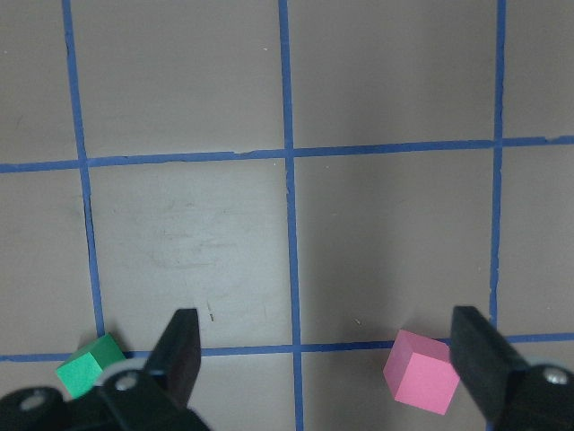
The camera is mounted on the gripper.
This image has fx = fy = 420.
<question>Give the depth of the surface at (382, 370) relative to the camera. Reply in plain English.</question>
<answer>The camera sees the surface at (382, 370) at a depth of 51.5 centimetres.</answer>
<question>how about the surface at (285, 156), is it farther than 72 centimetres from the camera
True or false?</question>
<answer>False.</answer>
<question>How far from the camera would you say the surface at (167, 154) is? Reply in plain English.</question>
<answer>The surface at (167, 154) lies at roughly 47.9 centimetres from the camera.</answer>
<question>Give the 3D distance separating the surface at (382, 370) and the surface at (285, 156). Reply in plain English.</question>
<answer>The distance of the surface at (382, 370) from the surface at (285, 156) is about 28.5 centimetres.</answer>
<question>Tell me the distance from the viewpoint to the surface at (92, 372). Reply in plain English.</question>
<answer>Relative to the camera, the surface at (92, 372) sits at a depth of 46.4 centimetres.</answer>
